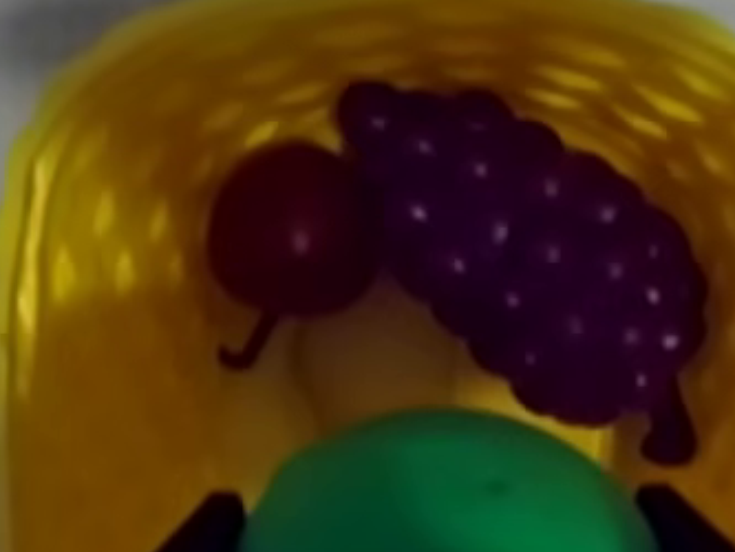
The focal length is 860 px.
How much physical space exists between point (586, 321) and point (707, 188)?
4.9 centimetres

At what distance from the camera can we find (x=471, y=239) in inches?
9.11

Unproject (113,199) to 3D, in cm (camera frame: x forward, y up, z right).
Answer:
(21.5, 2.0, -6.6)

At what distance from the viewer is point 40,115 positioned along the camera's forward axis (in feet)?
0.592

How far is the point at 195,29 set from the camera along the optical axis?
18.0cm

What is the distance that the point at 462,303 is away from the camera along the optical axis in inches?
9.26

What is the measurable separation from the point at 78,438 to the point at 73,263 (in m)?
0.047

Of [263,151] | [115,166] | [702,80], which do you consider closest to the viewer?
[702,80]

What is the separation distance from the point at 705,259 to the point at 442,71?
0.089 metres

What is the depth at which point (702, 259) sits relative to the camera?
0.737 feet

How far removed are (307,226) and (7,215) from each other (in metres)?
0.088

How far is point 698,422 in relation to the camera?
0.231m

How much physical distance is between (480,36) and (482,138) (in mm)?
38

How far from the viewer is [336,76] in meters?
0.224

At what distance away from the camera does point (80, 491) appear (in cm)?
21.7

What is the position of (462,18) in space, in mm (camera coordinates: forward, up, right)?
(189, 59, 21)

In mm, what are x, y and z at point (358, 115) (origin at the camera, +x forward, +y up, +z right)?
(233, 44, -3)

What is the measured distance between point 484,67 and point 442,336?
0.090 metres

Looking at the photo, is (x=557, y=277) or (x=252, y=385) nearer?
(x=557, y=277)

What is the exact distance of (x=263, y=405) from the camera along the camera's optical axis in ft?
0.913

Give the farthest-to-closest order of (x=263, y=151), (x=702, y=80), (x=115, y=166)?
1. (x=263, y=151)
2. (x=115, y=166)
3. (x=702, y=80)

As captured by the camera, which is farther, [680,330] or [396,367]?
[396,367]

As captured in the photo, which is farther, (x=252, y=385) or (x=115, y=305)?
(x=252, y=385)
